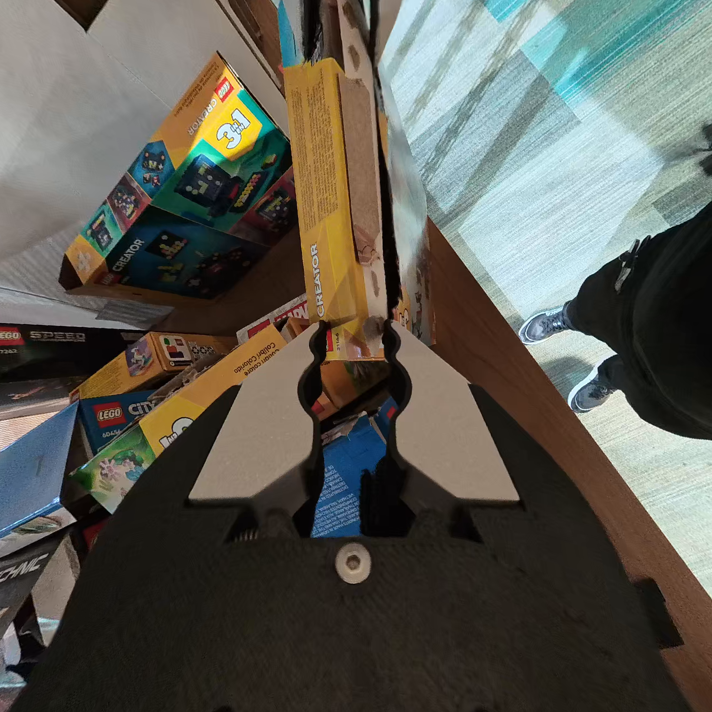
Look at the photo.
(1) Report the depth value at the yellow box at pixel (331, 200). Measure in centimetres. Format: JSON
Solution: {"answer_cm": 13.8}
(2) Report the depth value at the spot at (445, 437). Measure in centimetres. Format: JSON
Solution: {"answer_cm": 7.6}
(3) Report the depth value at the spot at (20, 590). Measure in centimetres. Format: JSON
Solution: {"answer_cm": 20.7}
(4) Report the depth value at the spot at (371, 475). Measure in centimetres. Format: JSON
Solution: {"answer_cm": 14.6}
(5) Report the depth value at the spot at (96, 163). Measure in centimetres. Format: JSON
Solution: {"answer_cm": 31.7}
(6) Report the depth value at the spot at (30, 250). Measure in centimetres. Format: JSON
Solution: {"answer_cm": 35.0}
